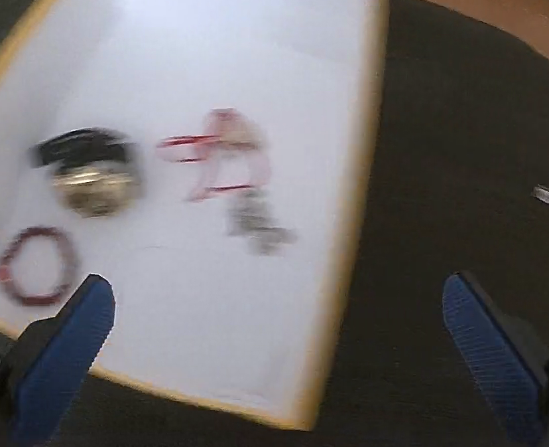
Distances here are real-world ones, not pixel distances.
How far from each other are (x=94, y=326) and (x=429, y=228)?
0.288 meters

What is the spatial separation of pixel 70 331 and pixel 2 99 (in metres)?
0.226

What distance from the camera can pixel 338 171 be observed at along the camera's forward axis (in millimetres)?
330

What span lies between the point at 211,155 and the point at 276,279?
111 millimetres

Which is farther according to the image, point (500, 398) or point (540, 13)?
point (540, 13)

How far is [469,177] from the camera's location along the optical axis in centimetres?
34.8

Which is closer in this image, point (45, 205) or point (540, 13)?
point (45, 205)

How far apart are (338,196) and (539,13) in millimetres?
1526

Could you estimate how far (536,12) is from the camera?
1.187 meters

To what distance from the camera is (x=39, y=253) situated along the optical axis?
27.6cm

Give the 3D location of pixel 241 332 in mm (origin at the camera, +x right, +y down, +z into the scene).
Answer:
(-23, 77, 281)

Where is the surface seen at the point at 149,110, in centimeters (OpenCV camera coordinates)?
(-10.7, -9.4, 32.7)

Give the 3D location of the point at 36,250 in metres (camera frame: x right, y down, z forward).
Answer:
(-0.182, 0.027, 0.276)

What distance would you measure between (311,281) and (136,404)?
15.6 cm

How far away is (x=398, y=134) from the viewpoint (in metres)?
0.353

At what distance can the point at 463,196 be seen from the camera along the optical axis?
34.1 cm

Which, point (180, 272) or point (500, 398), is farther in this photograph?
point (180, 272)

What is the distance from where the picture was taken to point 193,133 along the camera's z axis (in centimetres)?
32.5

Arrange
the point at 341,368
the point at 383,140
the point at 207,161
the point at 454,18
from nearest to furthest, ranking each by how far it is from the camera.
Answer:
the point at 341,368, the point at 207,161, the point at 383,140, the point at 454,18

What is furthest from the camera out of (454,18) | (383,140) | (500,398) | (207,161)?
(454,18)

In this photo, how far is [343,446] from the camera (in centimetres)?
26.3

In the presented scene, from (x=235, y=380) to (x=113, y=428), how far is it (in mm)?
96

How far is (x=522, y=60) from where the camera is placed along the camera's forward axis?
0.419 metres
